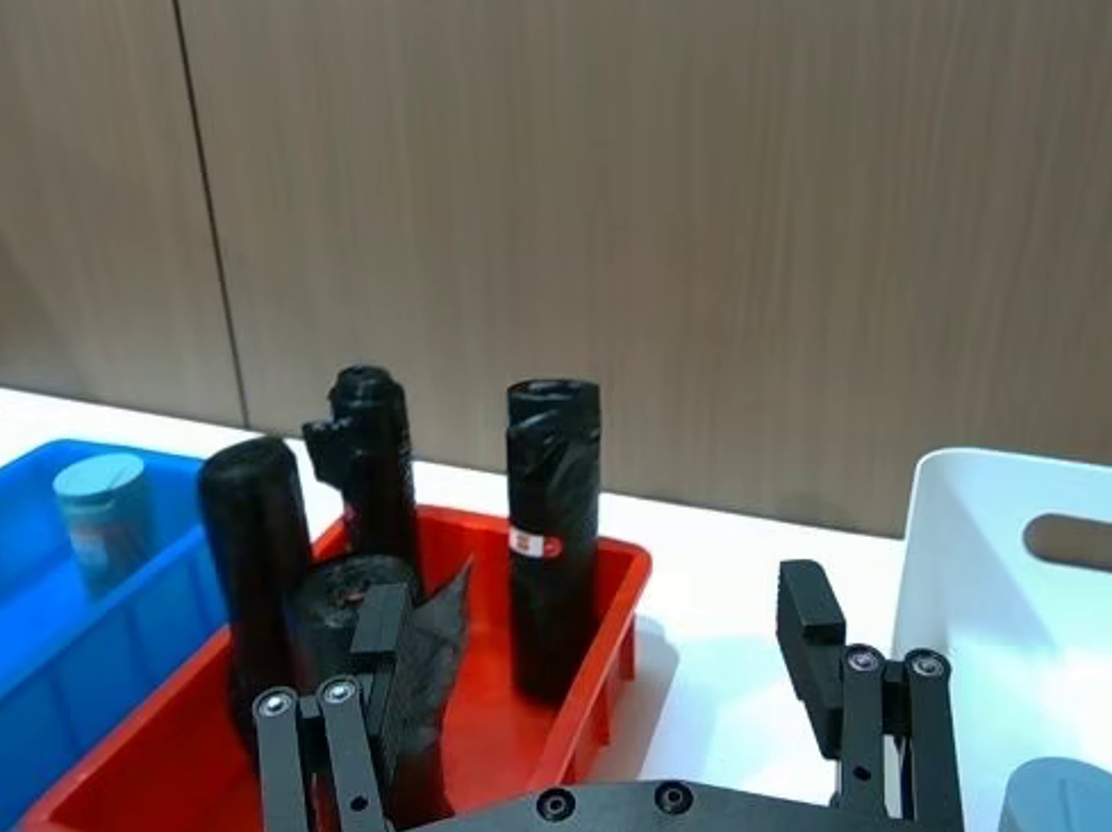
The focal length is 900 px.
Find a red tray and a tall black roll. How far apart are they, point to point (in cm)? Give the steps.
Red tray: pixel (167, 794), depth ≈ 37.2 cm
Tall black roll: pixel (551, 433), depth ≈ 41.3 cm
Difference across the image ≈ 21.7 cm
Depth difference = 41.3 − 37.2 = 4.1 cm
Total distance = √(difference across the image² + depth difference²) = √(21.7² + 4.1²) = 22.1 cm
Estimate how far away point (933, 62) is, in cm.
48.5
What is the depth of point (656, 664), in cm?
48.7
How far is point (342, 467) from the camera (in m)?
0.45
